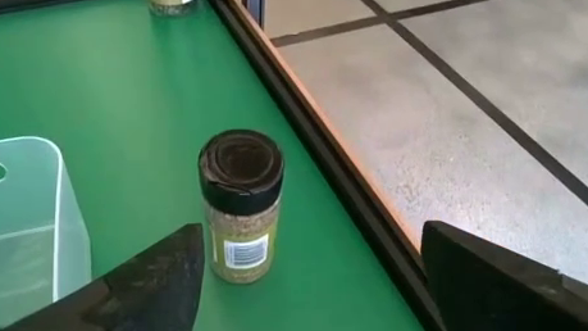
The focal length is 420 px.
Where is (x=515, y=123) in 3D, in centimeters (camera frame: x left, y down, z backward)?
(-87.6, -16.4, -170.3)

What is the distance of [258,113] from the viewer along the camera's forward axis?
385 mm

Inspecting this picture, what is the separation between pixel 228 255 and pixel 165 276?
0.588ft

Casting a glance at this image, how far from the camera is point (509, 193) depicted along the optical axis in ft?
4.81

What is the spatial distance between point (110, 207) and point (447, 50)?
6.488 feet

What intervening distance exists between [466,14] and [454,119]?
85.4 centimetres

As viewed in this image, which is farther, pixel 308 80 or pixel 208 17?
pixel 308 80

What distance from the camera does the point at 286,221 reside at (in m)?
0.32

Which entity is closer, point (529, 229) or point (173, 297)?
point (173, 297)

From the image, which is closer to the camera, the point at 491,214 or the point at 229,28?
the point at 229,28

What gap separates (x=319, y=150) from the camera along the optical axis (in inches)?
13.62

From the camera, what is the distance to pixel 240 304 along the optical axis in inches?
10.70

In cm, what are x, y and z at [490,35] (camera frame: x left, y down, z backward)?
(-96.1, -64.0, -211.6)

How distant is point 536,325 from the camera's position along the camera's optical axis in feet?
0.22

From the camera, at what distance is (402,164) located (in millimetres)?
1500

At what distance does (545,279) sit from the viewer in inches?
2.90

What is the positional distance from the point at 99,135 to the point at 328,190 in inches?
7.96
